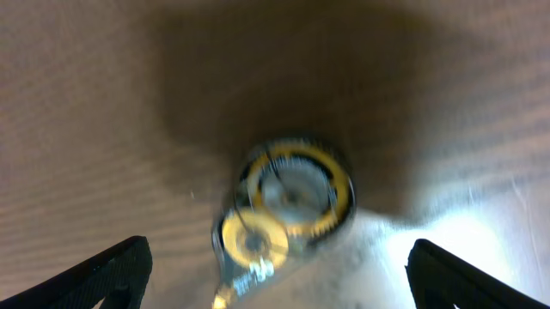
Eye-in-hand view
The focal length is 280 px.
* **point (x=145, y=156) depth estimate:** 13cm
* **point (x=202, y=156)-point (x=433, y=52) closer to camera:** point (x=433, y=52)
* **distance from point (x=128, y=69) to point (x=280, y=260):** 11cm
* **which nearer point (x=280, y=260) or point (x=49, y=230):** point (x=280, y=260)
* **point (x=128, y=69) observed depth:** 12cm
